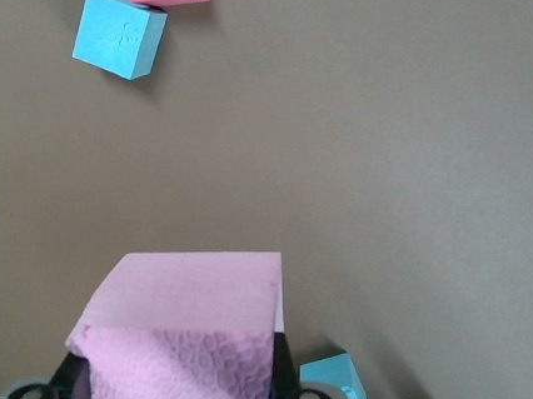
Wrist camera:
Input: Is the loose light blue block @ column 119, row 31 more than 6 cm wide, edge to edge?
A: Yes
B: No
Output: A
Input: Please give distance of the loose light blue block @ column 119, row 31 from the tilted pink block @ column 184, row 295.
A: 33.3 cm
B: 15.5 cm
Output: A
